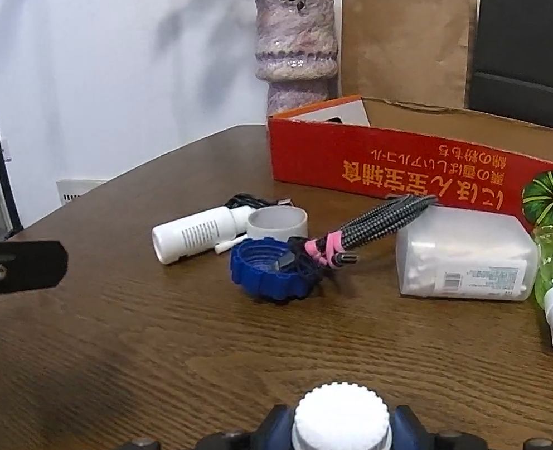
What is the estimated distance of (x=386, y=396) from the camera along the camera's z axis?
174 millimetres

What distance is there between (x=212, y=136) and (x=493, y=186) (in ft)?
1.681

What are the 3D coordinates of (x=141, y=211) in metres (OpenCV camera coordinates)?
(-0.143, -0.019, 0.424)

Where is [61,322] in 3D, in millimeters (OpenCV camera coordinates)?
(-150, 58, 253)

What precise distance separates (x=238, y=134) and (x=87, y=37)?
0.633m

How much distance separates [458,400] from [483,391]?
15mm

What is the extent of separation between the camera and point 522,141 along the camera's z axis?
48.4cm

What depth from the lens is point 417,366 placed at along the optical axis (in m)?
0.190

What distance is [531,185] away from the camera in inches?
11.89

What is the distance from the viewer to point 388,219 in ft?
0.772

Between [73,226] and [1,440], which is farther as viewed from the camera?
[73,226]

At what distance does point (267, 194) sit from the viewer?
43.1cm

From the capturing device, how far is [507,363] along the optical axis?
0.183 meters

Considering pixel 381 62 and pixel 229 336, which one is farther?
pixel 381 62

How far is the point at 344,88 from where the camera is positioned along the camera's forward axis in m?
0.671

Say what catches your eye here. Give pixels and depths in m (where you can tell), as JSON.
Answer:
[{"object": "white ring", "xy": [277, 224]}, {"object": "open red cardboard box", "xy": [431, 166], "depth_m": 0.352}, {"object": "ribbed white bottle cap", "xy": [342, 431], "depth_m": 0.126}, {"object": "bundled cable", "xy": [386, 219]}, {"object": "blue lid", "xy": [269, 269], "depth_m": 0.258}, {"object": "clear plastic box", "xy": [464, 261]}]

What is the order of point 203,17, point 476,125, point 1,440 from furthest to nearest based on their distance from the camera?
point 203,17 → point 476,125 → point 1,440

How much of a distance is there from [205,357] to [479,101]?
49.9cm
